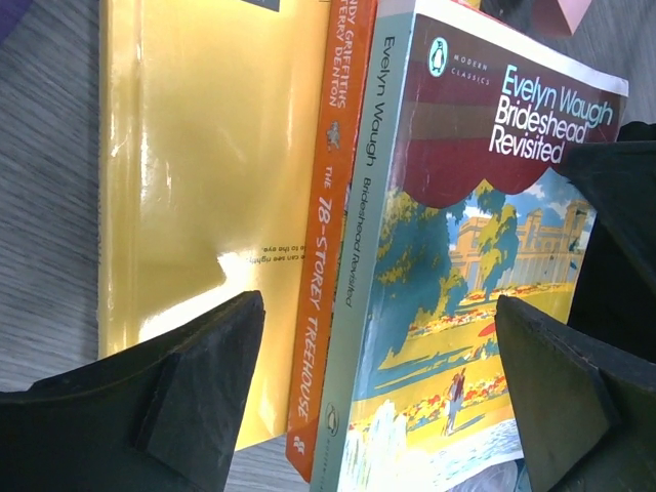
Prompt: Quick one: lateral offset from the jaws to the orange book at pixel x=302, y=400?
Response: left 31 millimeters

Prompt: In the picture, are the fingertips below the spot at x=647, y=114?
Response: yes

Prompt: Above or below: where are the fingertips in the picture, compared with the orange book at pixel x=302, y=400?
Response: above

